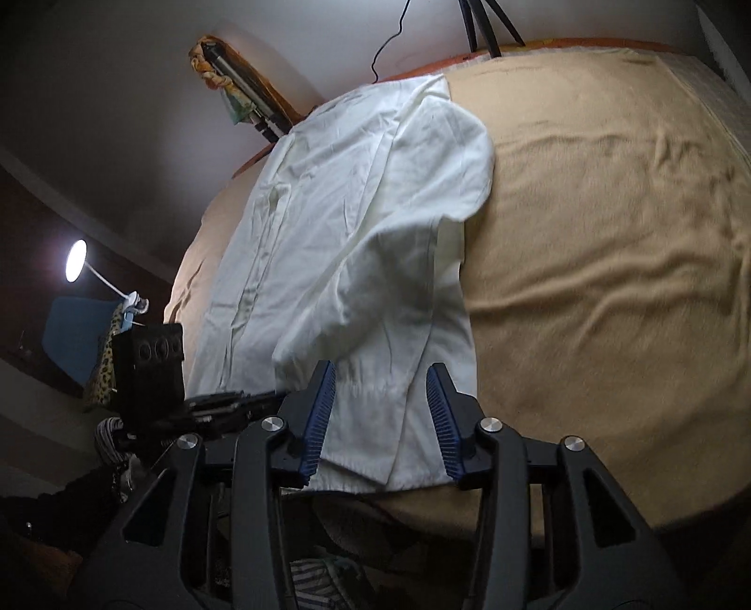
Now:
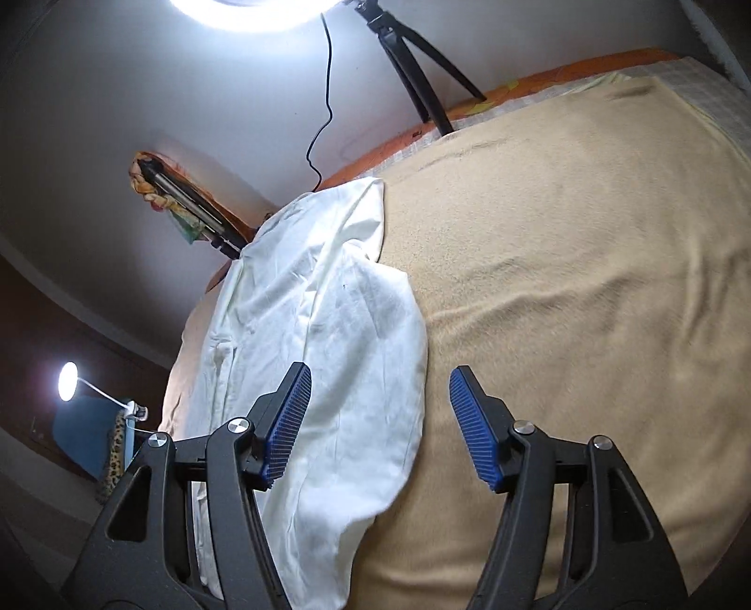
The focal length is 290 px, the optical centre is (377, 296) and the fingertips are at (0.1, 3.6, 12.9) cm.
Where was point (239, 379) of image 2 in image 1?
[297, 211]
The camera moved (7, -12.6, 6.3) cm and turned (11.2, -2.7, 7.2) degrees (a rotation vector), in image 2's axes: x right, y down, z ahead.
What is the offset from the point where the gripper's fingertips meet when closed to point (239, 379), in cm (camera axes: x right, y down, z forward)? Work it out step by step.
Match in image 1: (297, 211)
Lens distortion: too large to triangulate
Depth ≈ 30.6 cm
Right of the camera ≈ -16.4 cm
Down from the camera ≈ 9.9 cm
Offset = (right, down, depth) - fingertips = (-16.4, 9.9, 30.6) - (0.1, 3.6, 12.9) = (-16.5, 6.3, 17.7) cm
Would closing now pinch that exact spot? no
